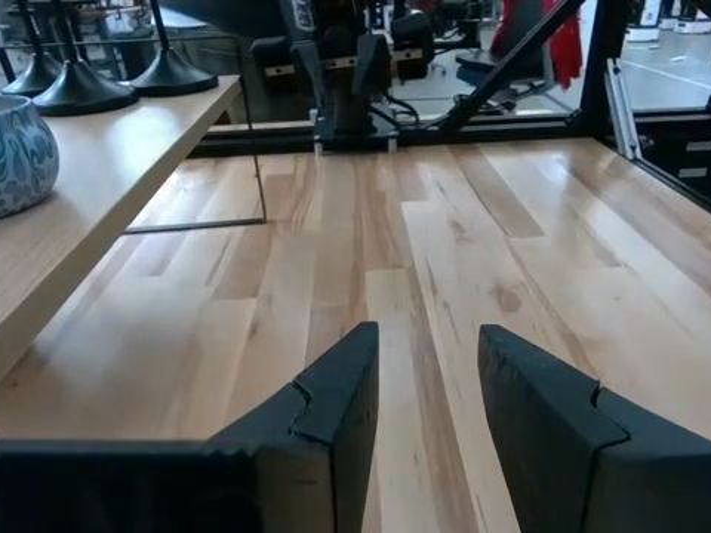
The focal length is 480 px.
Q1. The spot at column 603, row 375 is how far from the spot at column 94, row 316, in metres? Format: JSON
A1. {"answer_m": 0.378}

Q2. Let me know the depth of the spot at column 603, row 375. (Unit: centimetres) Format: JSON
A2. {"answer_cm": 29.5}

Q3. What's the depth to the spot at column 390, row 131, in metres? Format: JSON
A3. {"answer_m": 0.720}

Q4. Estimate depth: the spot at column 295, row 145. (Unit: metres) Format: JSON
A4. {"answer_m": 0.737}

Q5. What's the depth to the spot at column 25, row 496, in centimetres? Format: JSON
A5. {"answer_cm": 3.6}

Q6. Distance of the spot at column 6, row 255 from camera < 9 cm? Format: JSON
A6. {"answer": false}

